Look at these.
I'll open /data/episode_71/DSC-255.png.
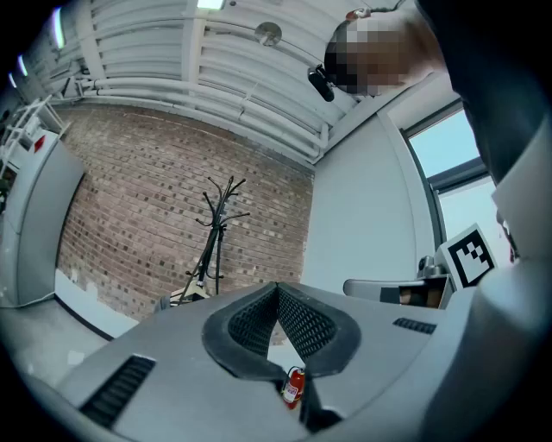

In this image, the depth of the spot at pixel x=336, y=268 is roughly 103 centimeters.
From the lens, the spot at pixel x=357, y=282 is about 14 centimeters away.
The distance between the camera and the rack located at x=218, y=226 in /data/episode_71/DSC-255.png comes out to 80 centimeters.
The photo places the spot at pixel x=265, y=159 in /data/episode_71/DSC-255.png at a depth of 147 centimeters.
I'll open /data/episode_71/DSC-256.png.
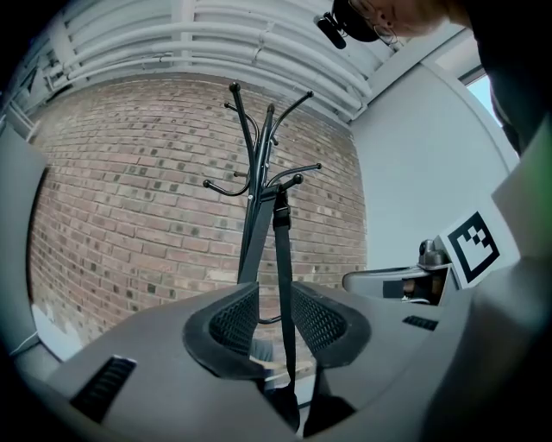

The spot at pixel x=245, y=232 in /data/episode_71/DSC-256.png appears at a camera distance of 29 centimeters.
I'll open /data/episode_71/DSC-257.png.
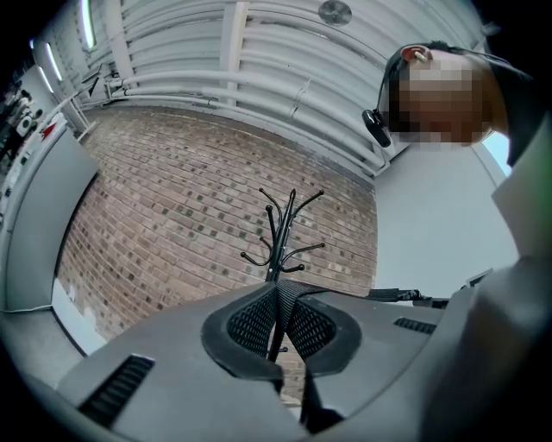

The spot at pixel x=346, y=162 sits 126 centimeters from the camera.
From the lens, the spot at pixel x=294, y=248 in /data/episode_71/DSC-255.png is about 137 centimeters away.
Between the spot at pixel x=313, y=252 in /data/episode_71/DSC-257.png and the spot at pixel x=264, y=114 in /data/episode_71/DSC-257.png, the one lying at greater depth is the spot at pixel x=264, y=114 in /data/episode_71/DSC-257.png.
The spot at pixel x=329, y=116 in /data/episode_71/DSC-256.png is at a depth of 109 centimeters.
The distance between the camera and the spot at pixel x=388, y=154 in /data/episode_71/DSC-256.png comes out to 82 centimeters.
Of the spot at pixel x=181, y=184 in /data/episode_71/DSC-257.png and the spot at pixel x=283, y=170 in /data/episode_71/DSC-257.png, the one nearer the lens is the spot at pixel x=181, y=184 in /data/episode_71/DSC-257.png.
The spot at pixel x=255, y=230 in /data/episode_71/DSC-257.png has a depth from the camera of 79 centimeters.
